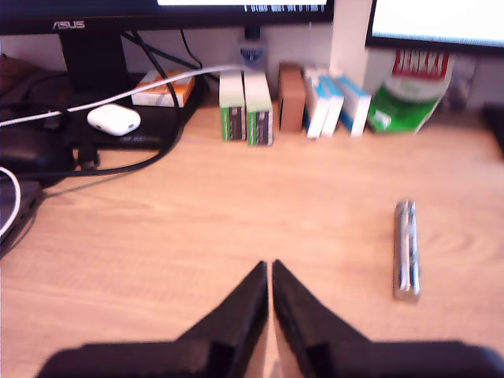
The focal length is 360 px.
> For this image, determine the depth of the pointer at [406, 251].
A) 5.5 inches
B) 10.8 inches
B)
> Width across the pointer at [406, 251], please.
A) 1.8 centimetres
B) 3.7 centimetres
A)
